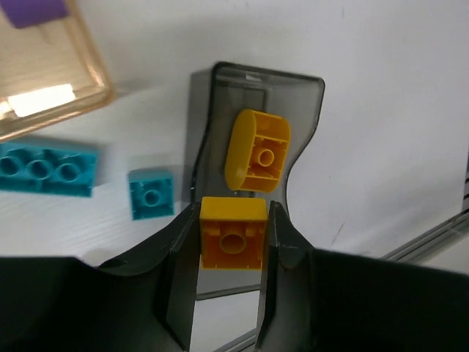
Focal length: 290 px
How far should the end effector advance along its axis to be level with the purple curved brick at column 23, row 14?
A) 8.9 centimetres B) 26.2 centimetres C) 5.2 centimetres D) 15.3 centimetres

A

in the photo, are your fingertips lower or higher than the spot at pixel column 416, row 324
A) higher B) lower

A

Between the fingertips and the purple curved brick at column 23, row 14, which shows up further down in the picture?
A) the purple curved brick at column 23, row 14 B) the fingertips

B

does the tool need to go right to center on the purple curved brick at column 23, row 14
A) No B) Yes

A

